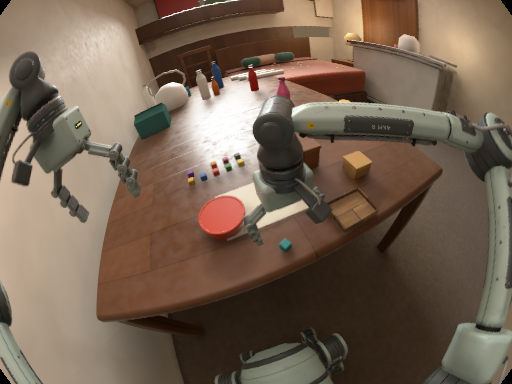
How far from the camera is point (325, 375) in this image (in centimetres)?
32.7

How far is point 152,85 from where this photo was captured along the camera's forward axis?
2636 millimetres

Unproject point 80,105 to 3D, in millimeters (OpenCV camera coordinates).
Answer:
(-1080, -532, 701)

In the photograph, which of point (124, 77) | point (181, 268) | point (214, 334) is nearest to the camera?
point (181, 268)

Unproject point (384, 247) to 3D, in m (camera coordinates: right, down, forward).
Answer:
(0.834, 0.360, 0.982)

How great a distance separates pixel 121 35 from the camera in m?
1.35

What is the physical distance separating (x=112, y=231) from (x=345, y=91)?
325.6 centimetres

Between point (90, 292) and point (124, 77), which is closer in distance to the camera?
point (90, 292)

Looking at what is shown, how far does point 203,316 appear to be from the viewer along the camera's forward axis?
0.97 m

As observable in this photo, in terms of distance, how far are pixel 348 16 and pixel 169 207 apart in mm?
5088

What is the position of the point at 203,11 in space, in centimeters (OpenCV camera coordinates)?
(-92.6, -318.3, 211.5)

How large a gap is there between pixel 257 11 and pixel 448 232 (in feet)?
14.01

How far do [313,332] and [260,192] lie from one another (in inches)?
31.77

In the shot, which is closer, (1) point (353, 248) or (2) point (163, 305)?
(2) point (163, 305)

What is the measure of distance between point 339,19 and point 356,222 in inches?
203.03

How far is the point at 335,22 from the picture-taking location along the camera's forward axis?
9.786 feet

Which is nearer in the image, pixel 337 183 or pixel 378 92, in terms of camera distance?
pixel 337 183

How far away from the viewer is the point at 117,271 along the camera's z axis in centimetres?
45.7

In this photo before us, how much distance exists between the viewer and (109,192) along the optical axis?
0.91 m

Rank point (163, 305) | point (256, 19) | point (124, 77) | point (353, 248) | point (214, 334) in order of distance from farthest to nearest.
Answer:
point (256, 19) > point (124, 77) > point (353, 248) > point (214, 334) > point (163, 305)

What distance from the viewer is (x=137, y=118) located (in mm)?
1088

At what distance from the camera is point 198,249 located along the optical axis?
486 millimetres

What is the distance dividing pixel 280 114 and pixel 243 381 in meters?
0.67
